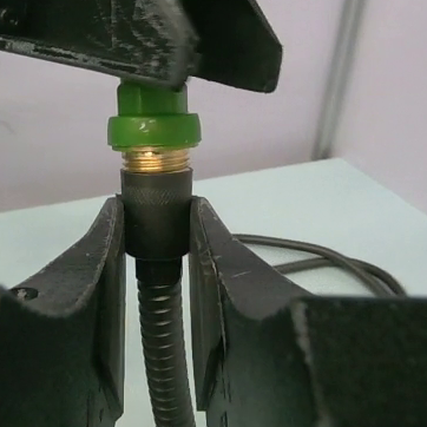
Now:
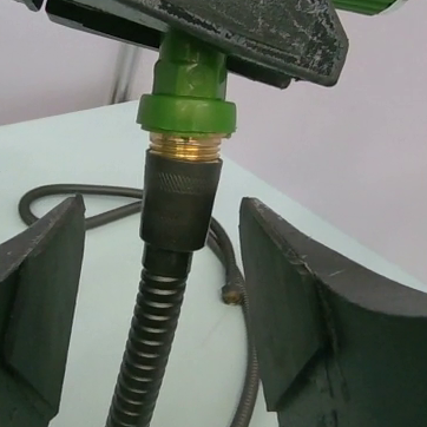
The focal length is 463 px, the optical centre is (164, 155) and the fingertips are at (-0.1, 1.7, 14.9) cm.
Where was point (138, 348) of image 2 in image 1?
[149, 353]
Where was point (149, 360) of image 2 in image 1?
[160, 362]
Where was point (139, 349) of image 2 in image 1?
[150, 354]
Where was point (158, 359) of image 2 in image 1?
[172, 360]
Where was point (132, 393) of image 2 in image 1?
[157, 392]
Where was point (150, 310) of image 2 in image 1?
[150, 317]
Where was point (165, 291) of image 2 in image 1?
[160, 298]
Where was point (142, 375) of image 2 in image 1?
[158, 376]
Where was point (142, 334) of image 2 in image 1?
[149, 340]
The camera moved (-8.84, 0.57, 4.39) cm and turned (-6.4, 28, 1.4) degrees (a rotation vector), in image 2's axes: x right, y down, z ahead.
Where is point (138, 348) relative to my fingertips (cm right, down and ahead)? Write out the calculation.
Same point in image 1: (149, 353)
Lens distortion: small
With the camera's turn undone = (149, 353) rotated by (6.4, -28, -1.4) degrees = (-90, 320)
Disparity in x = -90 − 138 = -228 px
Pixels from centre = -90 − 164 = -254 px
Depth = (focal length × move right − pixels from centre × move ahead) / disparity = (463 × (-8.84) − (-254) × 4.39) / (-228) = (-4092.92 − (-1115.06)) / (-228) = -2977.86 / (-228) = 13.1 cm
Right of the camera = (x − centre x) × depth / focal length = (138 − 164) × 13.1 / 463 = -0.7 cm
Down from the camera = (y − centre y) × depth / focal length = (348 − 155) × 13.1 / 463 = 5.5 cm
Offset = (right, down, depth) − fingertips = (-0.7, 5.5, 13.1) − (-0.1, 1.7, 14.9) = (-0.6, 3.8, -1.8) cm
Between the fingers? maybe
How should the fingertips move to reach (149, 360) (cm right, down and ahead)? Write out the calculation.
Same point in image 1: (160, 362)
Lens distortion: small
With the camera's turn undone = (160, 362) rotated by (6.4, -28, -1.4) degrees = (-76, 327)
Disparity in x = -76 − 149 = -225 px
Pixels from centre = -76 − 164 = -240 px
Depth = (focal length × move right − pixels from centre × move ahead) / disparity = (463 × (-8.84) − (-240) × 4.39) / (-225) = (-4092.92 − (-1053.6)) / (-225) = -3039.32 / (-225) = 13.5 cm
Right of the camera = (x − centre x) × depth / focal length = (149 − 164) × 13.5 / 463 = -0.4 cm
Down from the camera = (y − centre y) × depth / focal length = (360 − 155) × 13.5 / 463 = 6.0 cm
Offset = (right, down, depth) − fingertips = (-0.4, 6.0, 13.5) − (-0.1, 1.7, 14.9) = (-0.3, 4.3, -1.4) cm
Between the fingers? maybe
